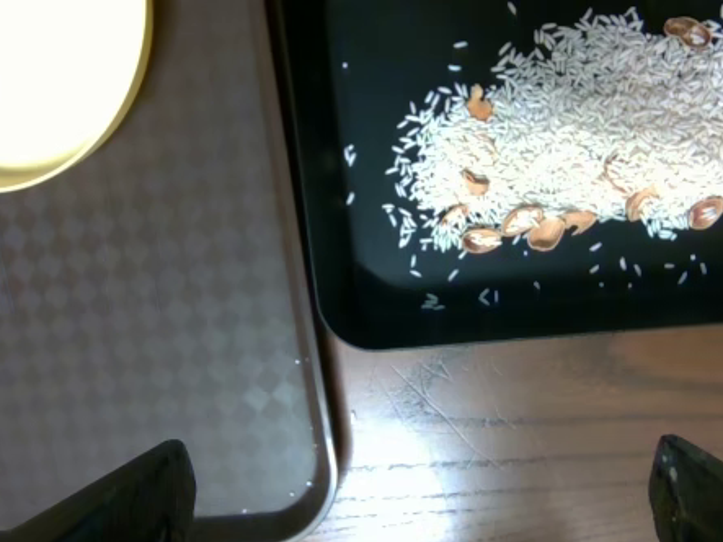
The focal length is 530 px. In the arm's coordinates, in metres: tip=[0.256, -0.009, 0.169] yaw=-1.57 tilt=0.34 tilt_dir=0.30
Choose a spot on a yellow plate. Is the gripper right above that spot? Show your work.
Yellow plate: at (18, 71)
Going straight down, the gripper lands at: (448, 329)
Error right in the picture ≈ -0.231 m
Error up in the picture ≈ 0.131 m
Picture right, in the arm's axes = (cos(yaw), sin(yaw)) = (cos(-1.57), sin(-1.57)) = (0.001, -1.000)
Picture up, in the arm's axes = (-sin(yaw), cos(yaw)) = (1.000, 0.001)
Move = error right × picture right + error up × picture up = -0.231 × (0.001, -1.000) + 0.131 × (1.000, 0.001) = (0.131, 0.231) m
New position = tip + move = (0.256, -0.009) + (0.131, 0.231) = (0.387, 0.222) m
Length of the move = √(0.131² + 0.231²) = 0.266 m
Lined up (within 0.02 m)? 0.266 ≥ 0.02, so no
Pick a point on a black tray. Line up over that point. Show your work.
Black tray: at (392, 38)
Going straight down, the gripper lands at: (448, 329)
Error right in the picture ≈ -0.030 m
Error up in the picture ≈ 0.142 m
Picture right, in the arm's axes = (cos(yaw), sin(yaw)) = (cos(-1.57), sin(-1.57)) = (0.001, -1.000)
Picture up, in the arm's axes = (-sin(yaw), cos(yaw)) = (1.000, 0.001)
Move = error right × picture right + error up × picture up = -0.030 × (0.001, -1.000) + 0.142 × (1.000, 0.001) = (0.142, 0.030) m
New position = tip + move = (0.256, -0.009) + (0.142, 0.030) = (0.398, 0.021) m
Length of the move = √(0.142² + 0.030²) = 0.145 m
Already lined up (within 0.02 m)? 0.145 ≥ 0.02, so no
